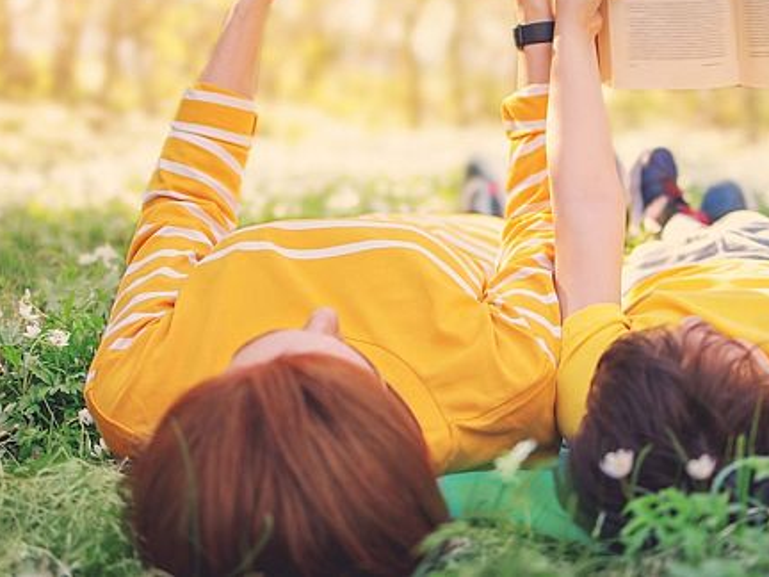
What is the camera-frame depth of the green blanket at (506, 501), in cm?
211.0
